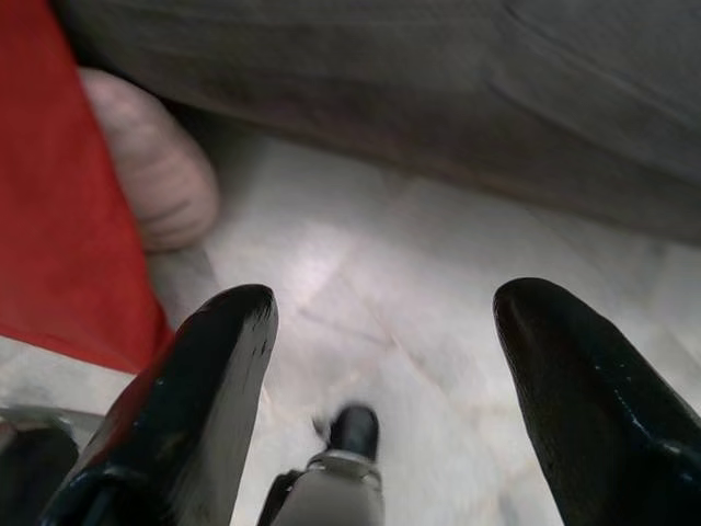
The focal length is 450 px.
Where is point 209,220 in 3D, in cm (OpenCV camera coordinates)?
(-19.6, -5.5, 61.4)

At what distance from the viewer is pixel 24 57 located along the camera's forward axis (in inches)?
12.45

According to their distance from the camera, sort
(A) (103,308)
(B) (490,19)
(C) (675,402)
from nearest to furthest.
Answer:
(C) (675,402), (B) (490,19), (A) (103,308)

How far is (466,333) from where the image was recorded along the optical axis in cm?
62.9

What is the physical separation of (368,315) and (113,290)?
33.4 cm

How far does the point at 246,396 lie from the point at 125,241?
1.475 feet

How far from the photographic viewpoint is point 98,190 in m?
0.42

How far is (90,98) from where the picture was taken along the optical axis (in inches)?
14.84

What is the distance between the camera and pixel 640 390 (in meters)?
0.06

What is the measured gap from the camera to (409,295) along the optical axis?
0.64m

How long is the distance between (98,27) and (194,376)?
383mm

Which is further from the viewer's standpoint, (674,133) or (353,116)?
(353,116)

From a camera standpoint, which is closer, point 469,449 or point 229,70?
point 229,70

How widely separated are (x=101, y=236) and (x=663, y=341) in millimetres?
729

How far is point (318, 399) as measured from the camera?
2.075 feet

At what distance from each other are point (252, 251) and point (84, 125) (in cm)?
32.5

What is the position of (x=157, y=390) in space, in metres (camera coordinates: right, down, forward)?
(-0.027, 0.018, 0.060)

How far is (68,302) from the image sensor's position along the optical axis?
0.47 m

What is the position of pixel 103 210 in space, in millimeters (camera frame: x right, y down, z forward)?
(-244, -49, 432)

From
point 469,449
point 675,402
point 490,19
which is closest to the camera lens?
point 675,402

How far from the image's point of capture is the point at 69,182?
1.282ft

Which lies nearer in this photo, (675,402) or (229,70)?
(675,402)

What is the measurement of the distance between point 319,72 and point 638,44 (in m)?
0.20
